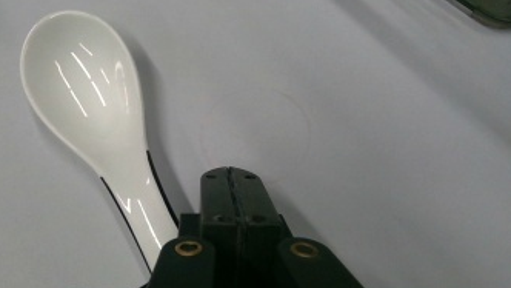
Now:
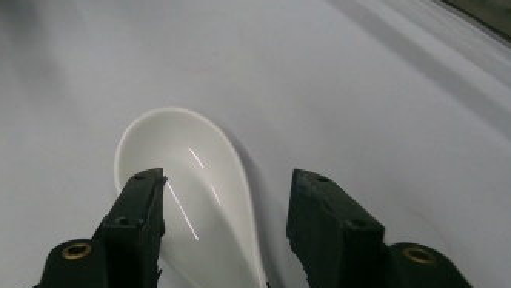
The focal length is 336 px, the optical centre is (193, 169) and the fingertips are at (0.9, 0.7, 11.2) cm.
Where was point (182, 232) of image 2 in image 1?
[72, 110]
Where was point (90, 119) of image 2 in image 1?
[11, 35]
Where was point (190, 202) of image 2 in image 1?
[80, 87]
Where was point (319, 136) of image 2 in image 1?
[214, 39]
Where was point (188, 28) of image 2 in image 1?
out of view
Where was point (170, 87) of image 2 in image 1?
[84, 3]
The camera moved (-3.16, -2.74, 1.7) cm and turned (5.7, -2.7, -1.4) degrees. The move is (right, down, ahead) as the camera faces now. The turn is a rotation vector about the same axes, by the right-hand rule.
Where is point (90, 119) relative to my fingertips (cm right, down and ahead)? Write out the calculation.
In image 1: (11, 35)
Lens distortion: small
Without the rotation = (11, 35) rotated by (-5.7, 2.7, 1.4) degrees = (39, 71)
Parallax in x = 39 − 90 = -51 px
Pixels from centre = 39 − 193 = -154 px
Depth = (focal length × move right − pixels from centre × move ahead) ÷ parallax = (336 × (-3.16) − (-154) × 1.7) ÷ (-51) = (-1061.76 − (-261.8)) ÷ (-51) = -799.96 ÷ (-51) = 15.7 cm
Right of the camera = (x − centre x) × depth ÷ focal length = (90 − 193) × 15.7 ÷ 336 = -4.8 cm
Down from the camera = (y − centre y) × depth ÷ focal length = (119 − 169) × 15.7 ÷ 336 = -2.3 cm
Offset = (right, down, depth) − fingertips = (-4.8, -2.3, 15.7) − (0.9, 0.7, 11.2) = (-5.7, -3.0, 4.5) cm
Is that point where the fingertips would close? no
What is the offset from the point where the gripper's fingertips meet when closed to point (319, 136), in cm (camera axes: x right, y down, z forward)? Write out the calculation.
In image 1: (214, 39)
Lens distortion: small
Without the rotation = (214, 39) rotated by (-5.7, 2.7, 1.4) degrees = (232, 76)
Parallax in x = 232 − 319 = -87 px
Pixels from centre = 232 − 193 = 39 px
Depth = (focal length × move right − pixels from centre × move ahead) ÷ parallax = (336 × (-3.16) − 39 × 1.7) ÷ (-87) = (-1061.76 − 66.3) ÷ (-87) = -1128.06 ÷ (-87) = 13.0 cm
Right of the camera = (x − centre x) × depth ÷ focal length = (319 − 193) × 13.0 ÷ 336 = 4.9 cm
Down from the camera = (y − centre y) × depth ÷ focal length = (136 − 169) × 13.0 ÷ 336 = -1.3 cm
Offset = (right, down, depth) − fingertips = (4.9, -1.3, 13.0) − (0.9, 0.7, 11.2) = (4.0, -2.0, 1.8) cm
Is that point where the fingertips would close? no
